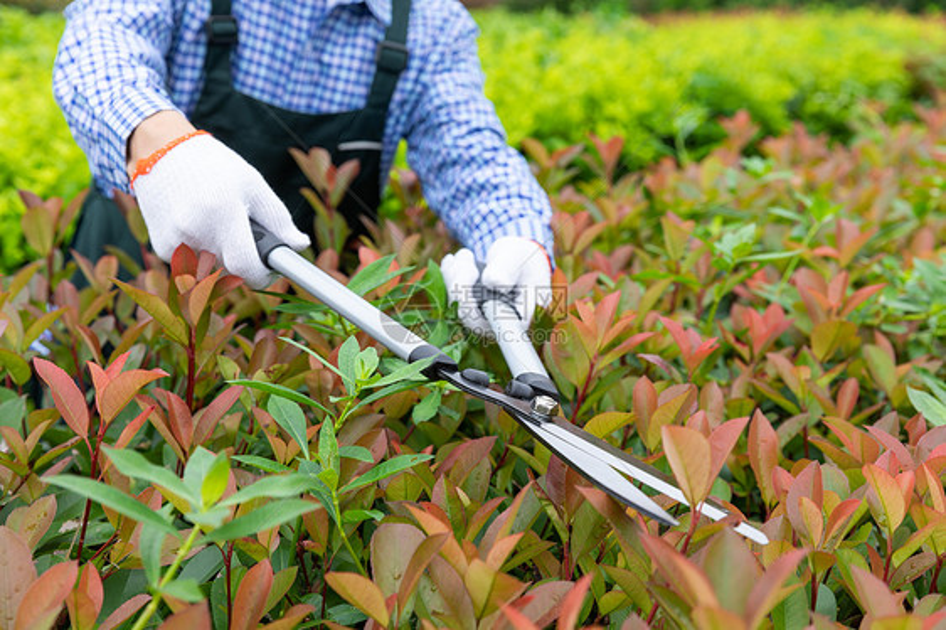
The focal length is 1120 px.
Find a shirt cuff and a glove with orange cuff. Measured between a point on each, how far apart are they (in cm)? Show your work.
Shirt cuff: pixel (130, 120), depth ≈ 114.8 cm
Glove with orange cuff: pixel (211, 204), depth ≈ 107.0 cm
Offset across the image ≈ 13.8 cm
Depth offset = 114.8 − 107.0 = 7.8 cm
Distance = √(offset across the image² + depth offset²) = √(13.8² + 7.8²) = 15.9 cm
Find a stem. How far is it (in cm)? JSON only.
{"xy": [93, 477], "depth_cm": 85.6}
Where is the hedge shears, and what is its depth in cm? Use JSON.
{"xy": [515, 395], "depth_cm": 90.1}
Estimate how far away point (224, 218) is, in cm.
107.6
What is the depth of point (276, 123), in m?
1.468
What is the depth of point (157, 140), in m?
1.125
